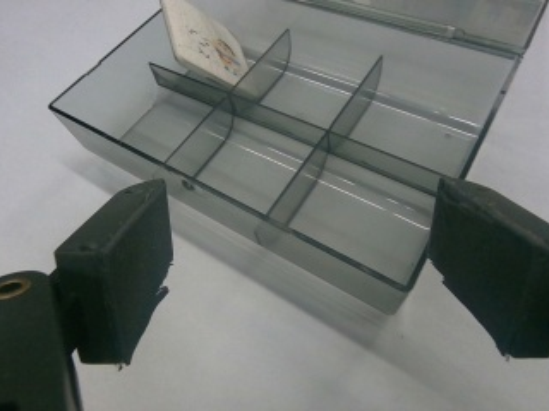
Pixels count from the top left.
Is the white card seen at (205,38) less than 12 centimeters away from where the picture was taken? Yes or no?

No.

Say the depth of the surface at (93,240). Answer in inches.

2.7 inches.

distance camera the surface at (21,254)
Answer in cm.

19.0 centimeters.

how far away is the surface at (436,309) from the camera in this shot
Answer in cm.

15.3 centimeters.

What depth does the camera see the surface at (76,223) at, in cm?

19.5 centimeters.

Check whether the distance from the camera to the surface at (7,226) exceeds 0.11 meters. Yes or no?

Yes.

